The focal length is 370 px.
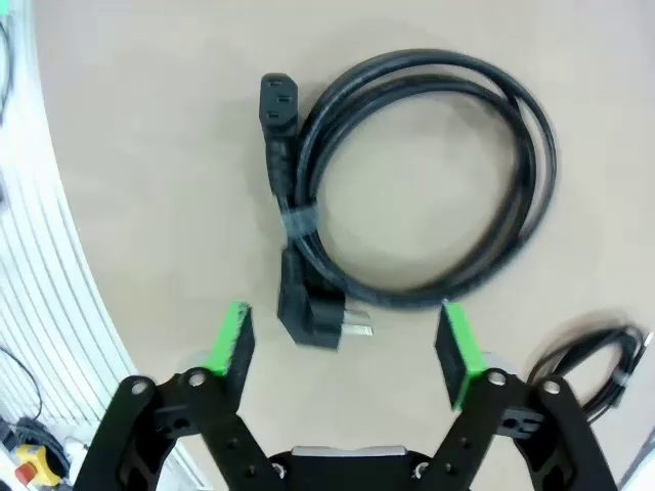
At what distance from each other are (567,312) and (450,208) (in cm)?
13.6

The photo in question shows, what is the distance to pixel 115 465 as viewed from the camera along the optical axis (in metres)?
0.067

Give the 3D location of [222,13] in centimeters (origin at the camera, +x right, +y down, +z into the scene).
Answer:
(-5.5, -12.4, 15.7)

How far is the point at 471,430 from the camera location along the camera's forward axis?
0.261 ft

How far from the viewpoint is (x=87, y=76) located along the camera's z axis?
0.537 ft

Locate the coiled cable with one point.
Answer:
[299,220]

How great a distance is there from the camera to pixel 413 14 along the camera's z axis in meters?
0.160

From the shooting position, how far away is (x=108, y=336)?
0.407 m

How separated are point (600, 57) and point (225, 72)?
228 millimetres

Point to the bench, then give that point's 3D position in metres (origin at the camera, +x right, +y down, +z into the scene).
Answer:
(155,154), at (-0.097, -0.056, 0.186)

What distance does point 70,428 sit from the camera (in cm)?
47.4

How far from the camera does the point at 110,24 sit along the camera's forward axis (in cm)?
15.2

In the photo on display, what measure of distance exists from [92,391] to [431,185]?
21.10 inches

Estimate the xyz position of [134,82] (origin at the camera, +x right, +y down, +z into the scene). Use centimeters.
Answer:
(-10.6, -9.5, 16.8)

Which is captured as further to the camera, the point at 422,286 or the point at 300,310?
the point at 422,286

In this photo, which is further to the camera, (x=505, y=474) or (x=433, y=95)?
(x=505, y=474)

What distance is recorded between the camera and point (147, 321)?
0.230 metres

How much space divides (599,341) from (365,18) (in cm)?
28.6
